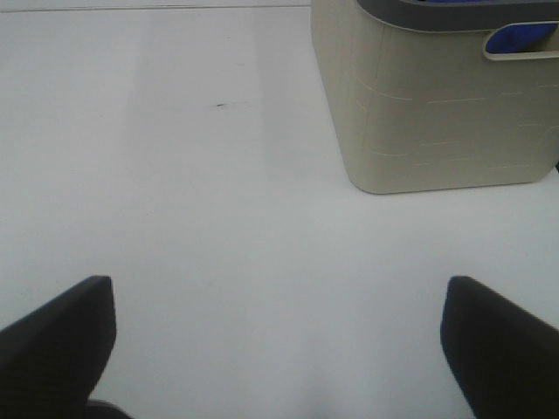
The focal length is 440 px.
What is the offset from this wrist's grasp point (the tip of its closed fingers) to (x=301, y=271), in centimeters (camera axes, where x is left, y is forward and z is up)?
(-2.0, 27.4, -3.9)

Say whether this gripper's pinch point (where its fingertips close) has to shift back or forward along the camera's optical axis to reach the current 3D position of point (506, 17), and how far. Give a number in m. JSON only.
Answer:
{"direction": "forward", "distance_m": 0.154}

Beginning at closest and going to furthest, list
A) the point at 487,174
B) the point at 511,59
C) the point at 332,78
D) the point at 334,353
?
the point at 511,59 < the point at 334,353 < the point at 487,174 < the point at 332,78

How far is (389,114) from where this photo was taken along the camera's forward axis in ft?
1.16

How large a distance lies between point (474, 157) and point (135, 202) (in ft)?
1.08

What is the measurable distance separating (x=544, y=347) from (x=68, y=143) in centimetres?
51.2

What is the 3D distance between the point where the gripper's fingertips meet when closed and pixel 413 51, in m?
0.24

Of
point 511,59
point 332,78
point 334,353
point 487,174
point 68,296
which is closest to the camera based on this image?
point 68,296

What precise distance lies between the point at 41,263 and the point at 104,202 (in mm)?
80

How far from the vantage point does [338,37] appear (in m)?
0.41

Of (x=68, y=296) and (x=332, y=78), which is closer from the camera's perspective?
(x=68, y=296)

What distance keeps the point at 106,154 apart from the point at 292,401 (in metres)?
0.32

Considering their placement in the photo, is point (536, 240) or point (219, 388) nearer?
point (219, 388)

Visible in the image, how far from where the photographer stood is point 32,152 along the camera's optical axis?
48.8cm

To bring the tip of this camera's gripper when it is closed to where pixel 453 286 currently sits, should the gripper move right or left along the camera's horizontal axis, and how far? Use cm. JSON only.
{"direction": "right", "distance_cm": 4.6}

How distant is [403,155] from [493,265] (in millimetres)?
129

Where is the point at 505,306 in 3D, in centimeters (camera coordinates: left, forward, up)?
(-5.2, 10.1, -2.6)

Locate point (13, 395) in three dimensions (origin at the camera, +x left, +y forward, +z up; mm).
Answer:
(45, 74, -34)

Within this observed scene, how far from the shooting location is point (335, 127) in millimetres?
504

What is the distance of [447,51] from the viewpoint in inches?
11.74

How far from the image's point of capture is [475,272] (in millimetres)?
394

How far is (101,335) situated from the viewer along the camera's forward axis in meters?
0.11

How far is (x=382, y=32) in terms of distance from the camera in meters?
0.30

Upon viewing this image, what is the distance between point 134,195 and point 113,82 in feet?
0.66

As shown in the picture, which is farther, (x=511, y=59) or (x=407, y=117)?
(x=407, y=117)

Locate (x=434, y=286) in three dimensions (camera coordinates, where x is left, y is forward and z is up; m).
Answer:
(-0.136, 0.386, -0.081)

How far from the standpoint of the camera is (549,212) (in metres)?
0.44
